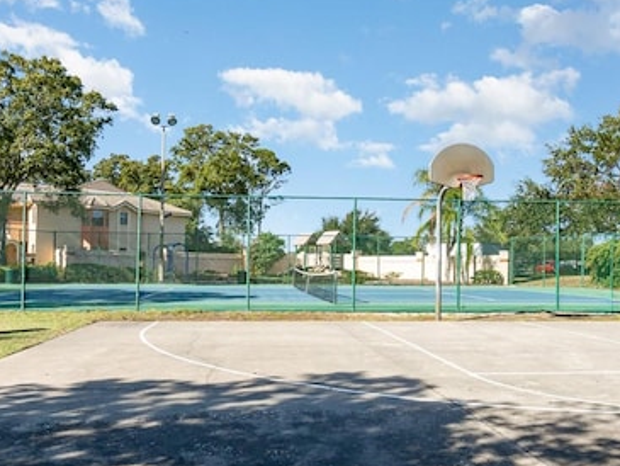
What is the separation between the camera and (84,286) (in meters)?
30.4

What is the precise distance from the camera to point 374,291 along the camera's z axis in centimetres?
2738

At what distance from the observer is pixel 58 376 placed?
7.34m

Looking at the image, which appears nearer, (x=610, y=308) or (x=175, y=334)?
(x=175, y=334)

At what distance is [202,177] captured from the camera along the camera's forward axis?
51595 millimetres

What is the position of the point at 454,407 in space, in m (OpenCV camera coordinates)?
(1.44, 1.75, 6.00)

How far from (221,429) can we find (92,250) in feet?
102

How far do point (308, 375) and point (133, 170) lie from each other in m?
55.8

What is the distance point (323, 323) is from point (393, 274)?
19.6m

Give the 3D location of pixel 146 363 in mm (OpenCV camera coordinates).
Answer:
(-2356, 1878, 8465)

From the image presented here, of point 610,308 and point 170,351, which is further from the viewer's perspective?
point 610,308

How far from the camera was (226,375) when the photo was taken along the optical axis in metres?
7.65

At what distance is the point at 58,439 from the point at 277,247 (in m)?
19.2

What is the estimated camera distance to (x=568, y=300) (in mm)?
23945

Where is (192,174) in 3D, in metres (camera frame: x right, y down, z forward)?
(-10.74, -5.26, 54.47)

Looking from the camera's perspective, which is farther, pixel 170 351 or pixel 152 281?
pixel 152 281

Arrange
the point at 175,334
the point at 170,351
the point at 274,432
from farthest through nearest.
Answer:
the point at 175,334, the point at 170,351, the point at 274,432

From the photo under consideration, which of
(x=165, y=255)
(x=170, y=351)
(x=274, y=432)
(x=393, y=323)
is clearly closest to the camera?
(x=274, y=432)

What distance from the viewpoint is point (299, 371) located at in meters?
7.98

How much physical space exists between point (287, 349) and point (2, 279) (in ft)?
78.3

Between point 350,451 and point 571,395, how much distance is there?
3274 millimetres

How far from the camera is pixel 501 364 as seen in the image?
28.3 feet

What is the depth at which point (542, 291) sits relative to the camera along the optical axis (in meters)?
30.5
